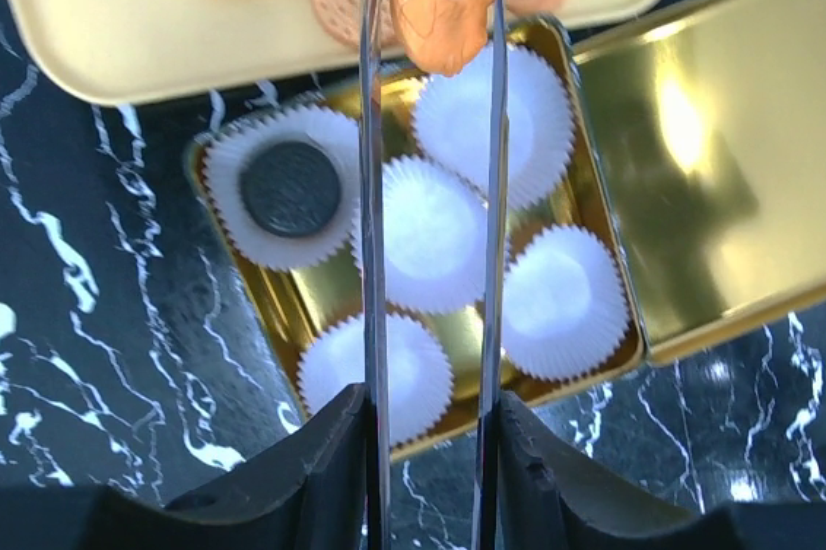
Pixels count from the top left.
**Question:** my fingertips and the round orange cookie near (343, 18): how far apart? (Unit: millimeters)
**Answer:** 203 mm.

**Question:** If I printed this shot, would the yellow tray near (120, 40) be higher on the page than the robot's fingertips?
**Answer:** Yes.

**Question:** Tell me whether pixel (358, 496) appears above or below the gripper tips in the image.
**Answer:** Below.

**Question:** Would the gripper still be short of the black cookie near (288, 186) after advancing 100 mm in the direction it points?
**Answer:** Yes.

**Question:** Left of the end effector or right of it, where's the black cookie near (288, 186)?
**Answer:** Left.

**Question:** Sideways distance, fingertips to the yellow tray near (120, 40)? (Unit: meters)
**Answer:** Left: 0.150 m.

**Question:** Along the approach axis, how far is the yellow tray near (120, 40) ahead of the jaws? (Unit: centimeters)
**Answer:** 19.2 cm.

